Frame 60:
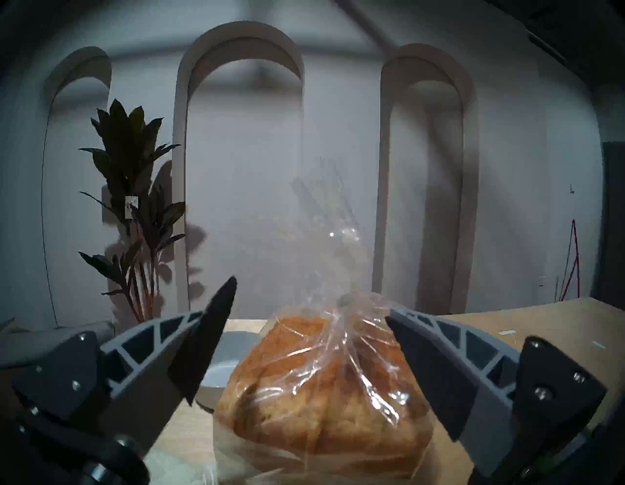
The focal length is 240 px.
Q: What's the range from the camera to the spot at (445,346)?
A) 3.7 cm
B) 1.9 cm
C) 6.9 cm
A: C
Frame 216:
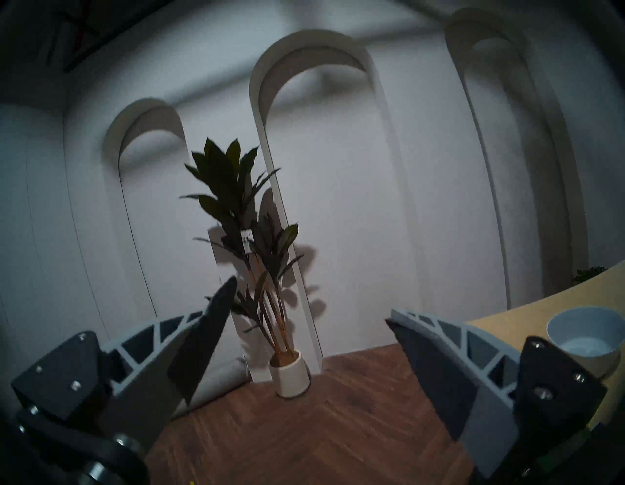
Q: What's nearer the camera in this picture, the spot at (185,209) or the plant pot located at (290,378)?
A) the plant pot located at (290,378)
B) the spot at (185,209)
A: A
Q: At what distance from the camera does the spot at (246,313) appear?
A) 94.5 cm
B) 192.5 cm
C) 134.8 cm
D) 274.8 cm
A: C
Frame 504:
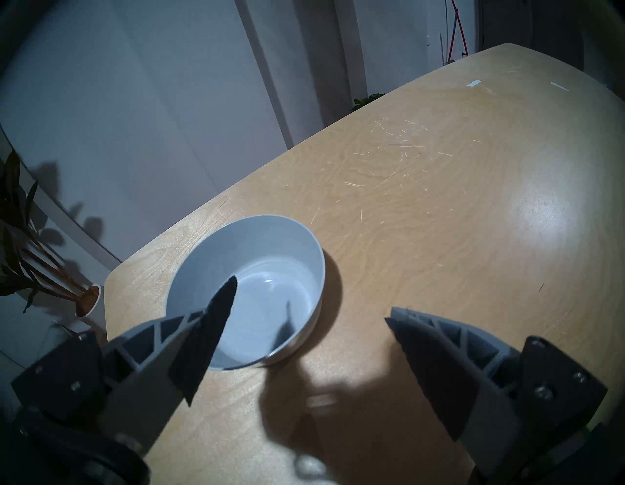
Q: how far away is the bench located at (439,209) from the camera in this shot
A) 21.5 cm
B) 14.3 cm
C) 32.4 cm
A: A
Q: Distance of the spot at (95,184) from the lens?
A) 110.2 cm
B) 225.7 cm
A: A
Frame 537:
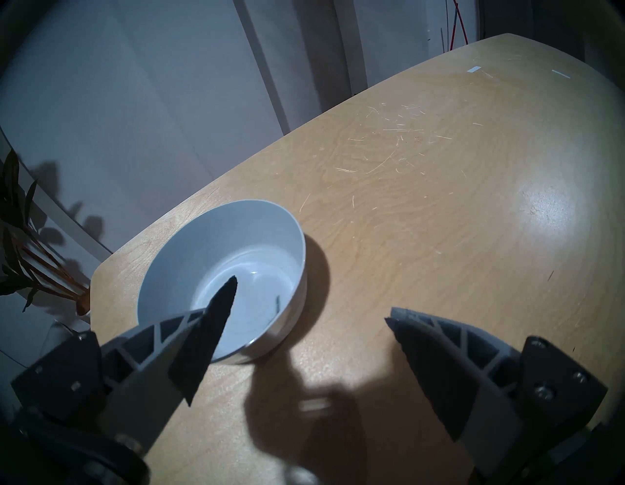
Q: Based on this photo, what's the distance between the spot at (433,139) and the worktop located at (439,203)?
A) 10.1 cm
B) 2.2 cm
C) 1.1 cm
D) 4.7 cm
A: A
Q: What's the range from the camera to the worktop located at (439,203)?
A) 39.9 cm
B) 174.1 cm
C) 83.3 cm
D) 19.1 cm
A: D
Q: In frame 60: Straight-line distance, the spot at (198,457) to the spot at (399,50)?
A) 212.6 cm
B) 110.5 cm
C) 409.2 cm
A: A
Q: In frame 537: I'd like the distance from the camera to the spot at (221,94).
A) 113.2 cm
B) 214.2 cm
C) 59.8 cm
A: A
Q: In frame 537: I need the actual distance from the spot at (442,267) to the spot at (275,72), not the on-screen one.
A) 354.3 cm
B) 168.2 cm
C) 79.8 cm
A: B
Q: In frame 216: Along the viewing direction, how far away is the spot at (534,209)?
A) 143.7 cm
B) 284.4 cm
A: A
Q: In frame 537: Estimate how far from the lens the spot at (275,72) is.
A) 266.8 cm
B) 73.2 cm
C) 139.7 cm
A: C
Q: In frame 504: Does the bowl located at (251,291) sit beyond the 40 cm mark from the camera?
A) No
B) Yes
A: A
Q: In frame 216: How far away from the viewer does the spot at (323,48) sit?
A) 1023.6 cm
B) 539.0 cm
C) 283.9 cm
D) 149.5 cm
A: D
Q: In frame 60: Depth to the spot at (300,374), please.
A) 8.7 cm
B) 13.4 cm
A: B
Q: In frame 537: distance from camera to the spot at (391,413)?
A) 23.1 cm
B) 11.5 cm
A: B
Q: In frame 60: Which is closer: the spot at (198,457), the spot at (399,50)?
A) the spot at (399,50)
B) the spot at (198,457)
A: B
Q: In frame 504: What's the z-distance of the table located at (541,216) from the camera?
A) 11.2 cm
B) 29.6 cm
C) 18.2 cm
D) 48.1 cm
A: C
